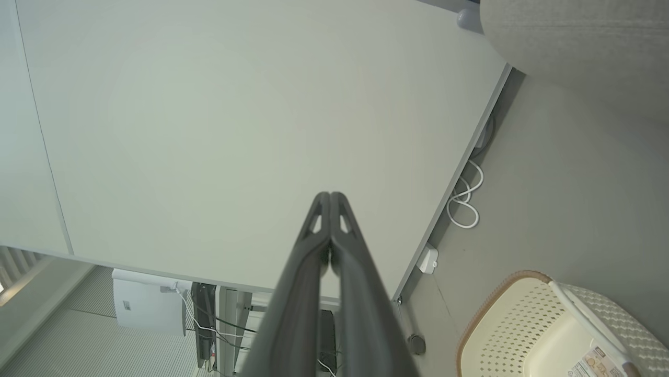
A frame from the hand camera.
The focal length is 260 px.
Input: Camera distance of point (594, 228)?
Output: The camera sees point (594, 228) at a depth of 17.2 inches.
Input: Guess how far the basket at (502, 330) is from the lens.
Output: The distance between the lens and the basket at (502, 330) is 18.6 inches.
Input: Is point (214, 334) set back farther from the camera than point (523, 164)? Answer yes or no.
Output: Yes.
Input: How far into the scene is point (609, 219), counting from the camera?
Output: In this image, the depth of point (609, 219) is roughly 16.4 inches.
